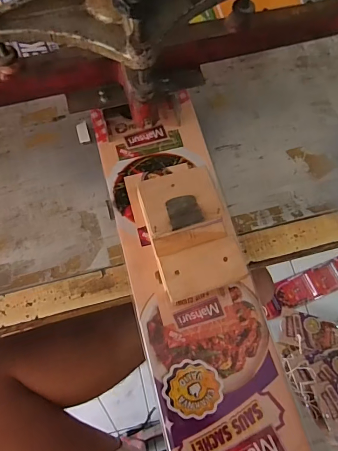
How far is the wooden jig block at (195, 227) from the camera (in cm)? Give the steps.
Opposite edges: (173, 168), (218, 288)
Actual size: about 13.3 cm
Size in the image = sqrt((218 - 173)^2 + (288 - 168)^2) = 128 px
Focal length: about 370 px
Distance from the camera = focal length * actual size / size in the image = 370 * 13.3 / 128 = 38.4 cm
